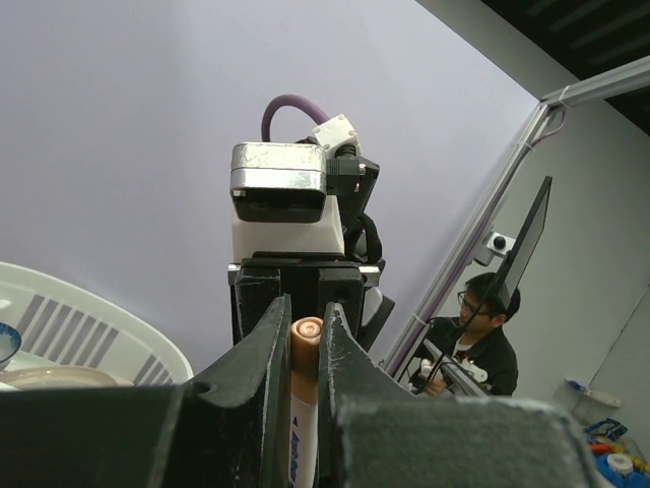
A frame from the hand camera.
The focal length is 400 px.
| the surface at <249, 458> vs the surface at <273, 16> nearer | the surface at <249, 458> |
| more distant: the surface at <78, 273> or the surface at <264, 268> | the surface at <78, 273> |
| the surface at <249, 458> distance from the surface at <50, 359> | 75.0 cm |
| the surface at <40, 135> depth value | 66.0 cm |
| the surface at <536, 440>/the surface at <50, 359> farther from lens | the surface at <50, 359> |
